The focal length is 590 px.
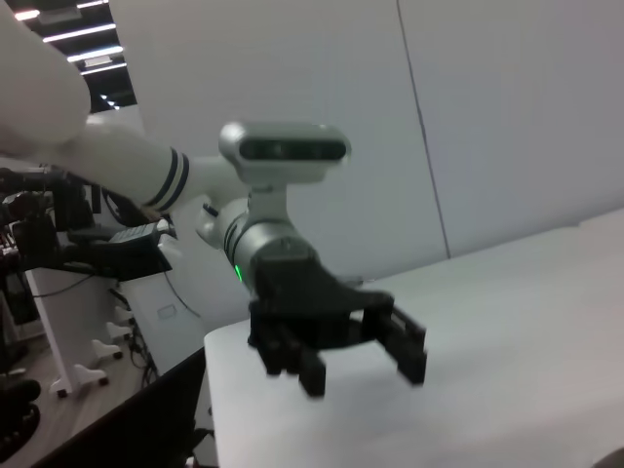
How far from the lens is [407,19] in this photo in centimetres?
92.6

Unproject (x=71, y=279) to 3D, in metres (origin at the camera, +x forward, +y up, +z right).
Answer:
(4.054, -0.296, -1.675)

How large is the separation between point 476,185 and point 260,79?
1.281ft

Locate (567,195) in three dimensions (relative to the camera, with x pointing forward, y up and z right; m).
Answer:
(1.012, 0.069, 0.425)

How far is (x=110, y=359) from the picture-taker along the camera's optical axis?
4173 mm

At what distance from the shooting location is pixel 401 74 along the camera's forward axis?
36.86 inches

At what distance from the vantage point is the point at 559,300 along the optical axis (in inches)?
26.33

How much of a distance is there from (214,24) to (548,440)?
718mm

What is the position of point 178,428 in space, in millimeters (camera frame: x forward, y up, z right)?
(784, -254, -183)

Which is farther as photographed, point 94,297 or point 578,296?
point 94,297

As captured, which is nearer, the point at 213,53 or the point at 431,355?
the point at 431,355

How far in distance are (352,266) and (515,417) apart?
0.521 meters

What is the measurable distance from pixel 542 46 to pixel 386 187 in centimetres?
34.5

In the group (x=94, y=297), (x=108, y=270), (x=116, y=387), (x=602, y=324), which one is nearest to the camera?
(x=602, y=324)

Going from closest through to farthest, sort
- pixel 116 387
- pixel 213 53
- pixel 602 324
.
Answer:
pixel 602 324 < pixel 213 53 < pixel 116 387

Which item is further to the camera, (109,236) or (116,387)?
(116,387)

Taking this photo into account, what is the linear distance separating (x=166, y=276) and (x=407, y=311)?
4.083ft

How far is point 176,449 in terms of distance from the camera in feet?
2.551

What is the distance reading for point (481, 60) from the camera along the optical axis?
0.957 m

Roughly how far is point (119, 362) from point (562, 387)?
3.930m

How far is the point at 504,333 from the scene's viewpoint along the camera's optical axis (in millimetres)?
617

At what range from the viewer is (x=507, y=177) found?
0.989m

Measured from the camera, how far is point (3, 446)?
6.064 ft
